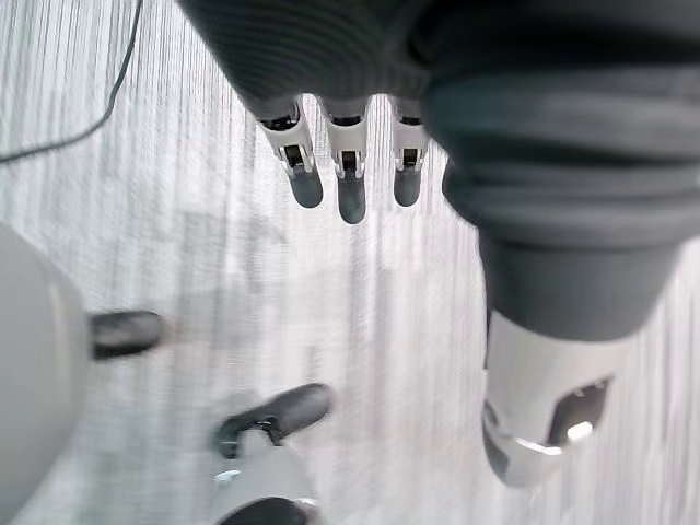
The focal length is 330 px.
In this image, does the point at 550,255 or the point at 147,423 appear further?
the point at 147,423

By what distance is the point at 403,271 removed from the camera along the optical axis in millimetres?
666

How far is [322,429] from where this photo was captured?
23.29 inches

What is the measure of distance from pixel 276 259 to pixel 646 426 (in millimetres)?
1149

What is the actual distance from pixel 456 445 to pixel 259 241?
22.41 inches

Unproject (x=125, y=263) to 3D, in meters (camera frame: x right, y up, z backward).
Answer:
(-0.355, 0.013, -0.503)

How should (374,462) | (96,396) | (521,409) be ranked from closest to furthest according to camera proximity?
(521,409) → (96,396) → (374,462)

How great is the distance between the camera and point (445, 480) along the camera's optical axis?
0.67m

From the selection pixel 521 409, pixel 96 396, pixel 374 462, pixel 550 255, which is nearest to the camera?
pixel 550 255

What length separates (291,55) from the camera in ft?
0.21

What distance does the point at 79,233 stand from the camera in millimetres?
481

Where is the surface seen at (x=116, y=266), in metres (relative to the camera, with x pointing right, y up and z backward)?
(-0.365, 0.008, -0.498)

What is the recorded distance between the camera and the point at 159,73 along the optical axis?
1.737 feet

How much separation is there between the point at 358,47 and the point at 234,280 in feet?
1.78

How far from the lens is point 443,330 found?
2.270 ft

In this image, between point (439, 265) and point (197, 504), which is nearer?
point (197, 504)

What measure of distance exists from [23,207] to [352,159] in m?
0.56

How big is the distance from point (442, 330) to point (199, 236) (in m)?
0.49

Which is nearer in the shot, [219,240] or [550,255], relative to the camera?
[550,255]

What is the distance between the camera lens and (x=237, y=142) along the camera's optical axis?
57.0 centimetres

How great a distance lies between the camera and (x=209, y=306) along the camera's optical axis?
543 mm

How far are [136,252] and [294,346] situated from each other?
29.0 centimetres

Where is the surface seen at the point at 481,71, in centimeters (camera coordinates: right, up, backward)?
(1.7, 2.7, -4.5)
